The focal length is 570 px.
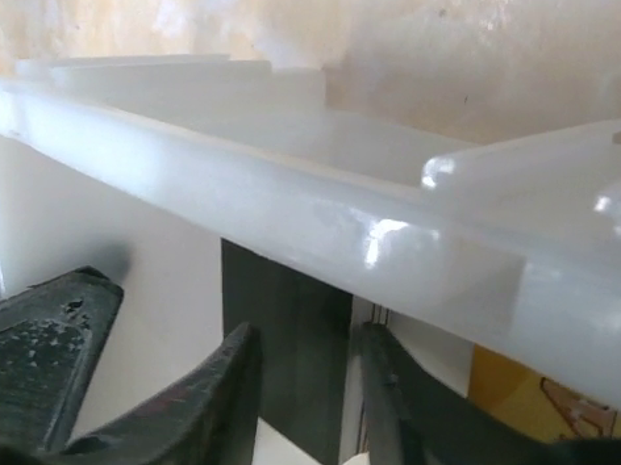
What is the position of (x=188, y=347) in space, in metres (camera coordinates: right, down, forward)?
(-0.038, 0.036, 0.178)

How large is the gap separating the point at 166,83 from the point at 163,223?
0.043 m

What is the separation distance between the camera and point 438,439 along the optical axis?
72 mm

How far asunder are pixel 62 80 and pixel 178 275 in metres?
0.067

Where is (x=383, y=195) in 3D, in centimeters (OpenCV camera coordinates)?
(0.9, -0.5, 7.2)

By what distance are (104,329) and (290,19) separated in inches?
3.77

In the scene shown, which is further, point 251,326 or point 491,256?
point 251,326

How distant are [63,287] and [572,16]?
0.408 ft

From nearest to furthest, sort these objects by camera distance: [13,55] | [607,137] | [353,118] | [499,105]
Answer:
[607,137], [499,105], [353,118], [13,55]

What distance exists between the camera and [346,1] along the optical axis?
5.63 inches

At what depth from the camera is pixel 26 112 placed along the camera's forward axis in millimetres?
109

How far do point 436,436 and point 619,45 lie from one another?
0.078 meters

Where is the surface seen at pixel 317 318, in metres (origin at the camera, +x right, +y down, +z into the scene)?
(0.002, 0.022, 0.145)

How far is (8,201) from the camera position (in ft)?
0.427

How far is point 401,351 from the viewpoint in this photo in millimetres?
118

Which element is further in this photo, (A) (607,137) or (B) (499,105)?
(B) (499,105)

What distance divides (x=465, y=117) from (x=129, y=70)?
0.074 m

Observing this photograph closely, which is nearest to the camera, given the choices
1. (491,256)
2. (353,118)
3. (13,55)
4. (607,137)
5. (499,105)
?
(491,256)

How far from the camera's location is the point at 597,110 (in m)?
0.108

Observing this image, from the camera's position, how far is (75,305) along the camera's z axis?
13.8 cm

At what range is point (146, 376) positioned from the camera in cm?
17.0

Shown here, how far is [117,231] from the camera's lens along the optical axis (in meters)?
0.149

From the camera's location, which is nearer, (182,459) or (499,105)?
(182,459)
